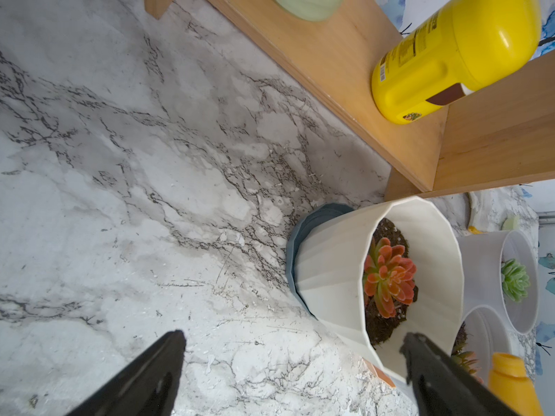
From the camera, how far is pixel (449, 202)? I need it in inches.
17.2 in
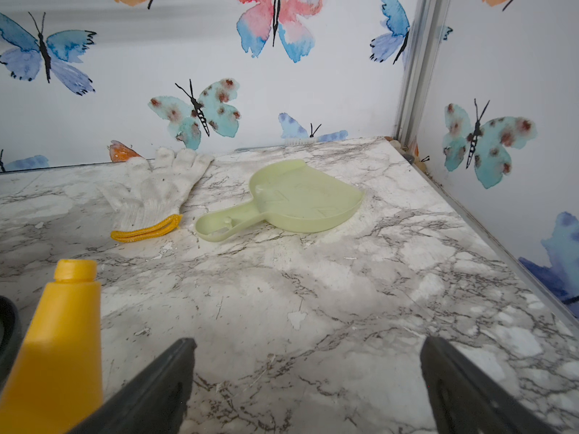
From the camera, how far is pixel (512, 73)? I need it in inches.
10.7 in
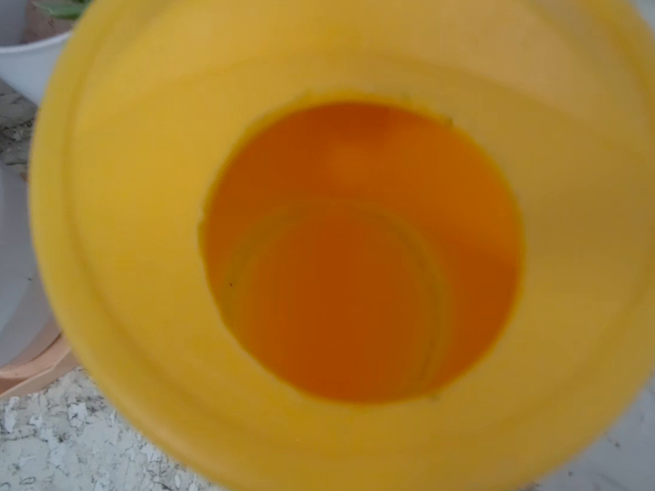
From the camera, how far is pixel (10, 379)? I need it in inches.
8.2 in
